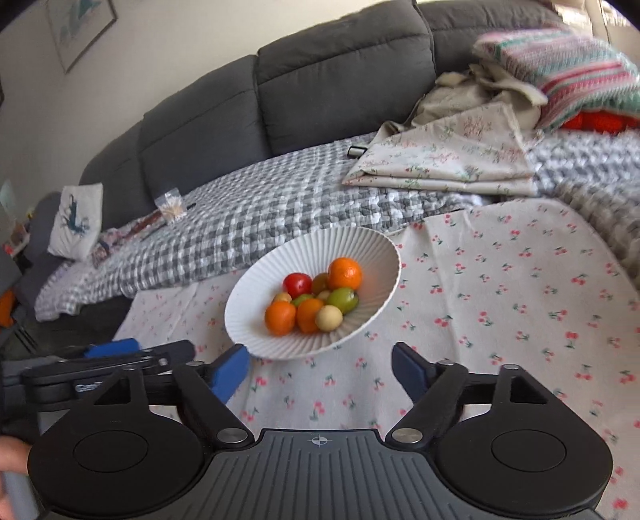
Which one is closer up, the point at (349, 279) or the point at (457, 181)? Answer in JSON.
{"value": "point at (349, 279)"}

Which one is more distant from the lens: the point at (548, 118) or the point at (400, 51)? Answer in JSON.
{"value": "point at (400, 51)"}

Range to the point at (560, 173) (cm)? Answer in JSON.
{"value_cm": 33}

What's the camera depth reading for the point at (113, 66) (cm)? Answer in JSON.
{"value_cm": 97}

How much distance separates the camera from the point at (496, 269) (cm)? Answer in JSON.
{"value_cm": 29}

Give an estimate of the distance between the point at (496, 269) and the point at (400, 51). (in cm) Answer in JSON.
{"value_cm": 74}

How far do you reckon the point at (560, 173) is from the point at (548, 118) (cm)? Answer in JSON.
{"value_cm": 15}

